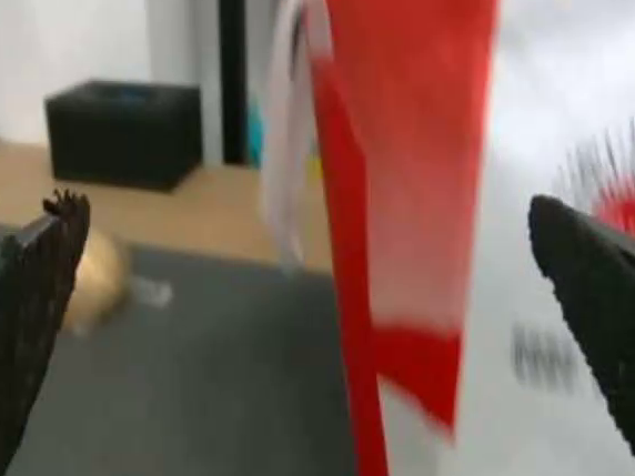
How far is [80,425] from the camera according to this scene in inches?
16.66

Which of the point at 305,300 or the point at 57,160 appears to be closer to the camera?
the point at 305,300

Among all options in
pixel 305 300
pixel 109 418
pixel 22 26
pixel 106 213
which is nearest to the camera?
pixel 109 418

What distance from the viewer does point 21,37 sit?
34.76 inches

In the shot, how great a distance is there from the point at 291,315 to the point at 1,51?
0.71 meters

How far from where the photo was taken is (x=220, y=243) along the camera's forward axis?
26.07 inches

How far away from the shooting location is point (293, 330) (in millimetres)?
533

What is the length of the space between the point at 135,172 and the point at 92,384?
35.1 cm

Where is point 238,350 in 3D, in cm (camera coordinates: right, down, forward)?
(-7.6, 7.9, 50.5)

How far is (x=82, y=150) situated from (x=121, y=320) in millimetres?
324

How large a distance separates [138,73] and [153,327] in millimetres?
453

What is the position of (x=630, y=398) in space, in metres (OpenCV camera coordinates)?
(0.055, 0.021, 0.100)

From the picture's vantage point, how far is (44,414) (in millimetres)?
429

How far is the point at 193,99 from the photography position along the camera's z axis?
31.39 inches

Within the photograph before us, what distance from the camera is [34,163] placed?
0.86 meters

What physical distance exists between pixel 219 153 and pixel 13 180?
0.39 metres

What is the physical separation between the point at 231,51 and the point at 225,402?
0.62 m

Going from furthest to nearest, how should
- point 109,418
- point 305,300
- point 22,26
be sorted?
point 22,26
point 305,300
point 109,418

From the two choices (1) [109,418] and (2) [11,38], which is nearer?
(1) [109,418]

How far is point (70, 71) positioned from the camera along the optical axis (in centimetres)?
88.5

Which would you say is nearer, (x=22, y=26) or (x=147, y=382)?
(x=147, y=382)

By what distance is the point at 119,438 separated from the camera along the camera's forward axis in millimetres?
416

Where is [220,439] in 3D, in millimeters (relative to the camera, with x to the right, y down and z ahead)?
(-77, 118, 421)
